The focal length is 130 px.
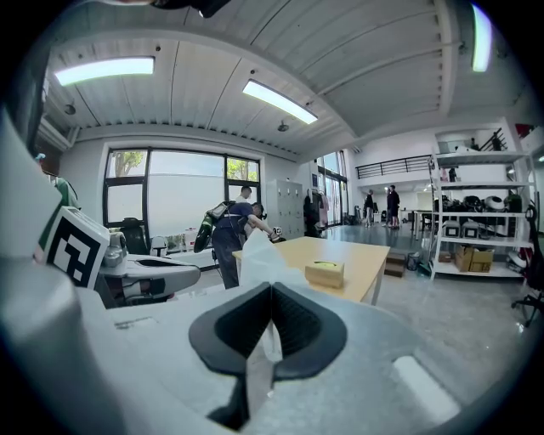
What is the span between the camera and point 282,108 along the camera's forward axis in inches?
54.00

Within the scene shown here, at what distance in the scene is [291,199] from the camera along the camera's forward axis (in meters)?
2.923

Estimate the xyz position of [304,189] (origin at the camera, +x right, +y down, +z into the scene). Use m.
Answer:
(0.949, -0.885, 3.808)

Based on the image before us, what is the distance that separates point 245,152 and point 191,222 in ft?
6.163

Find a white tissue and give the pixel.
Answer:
(259, 252)

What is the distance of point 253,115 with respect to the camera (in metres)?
1.813

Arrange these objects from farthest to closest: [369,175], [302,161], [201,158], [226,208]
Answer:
[369,175], [302,161], [201,158], [226,208]

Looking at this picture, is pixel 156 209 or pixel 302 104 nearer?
pixel 302 104

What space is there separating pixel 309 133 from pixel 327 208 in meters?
2.363

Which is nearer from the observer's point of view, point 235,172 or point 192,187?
point 192,187

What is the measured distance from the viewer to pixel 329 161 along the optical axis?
476.6cm

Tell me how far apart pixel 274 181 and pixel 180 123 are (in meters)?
2.166

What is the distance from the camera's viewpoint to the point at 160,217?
1.987 meters

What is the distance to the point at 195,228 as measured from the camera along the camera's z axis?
7.726ft

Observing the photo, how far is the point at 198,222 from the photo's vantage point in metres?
2.411

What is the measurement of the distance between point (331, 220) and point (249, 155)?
147.11 inches

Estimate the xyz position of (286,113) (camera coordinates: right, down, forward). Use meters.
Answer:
(0.208, -1.757, 1.802)

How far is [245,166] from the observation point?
2941mm
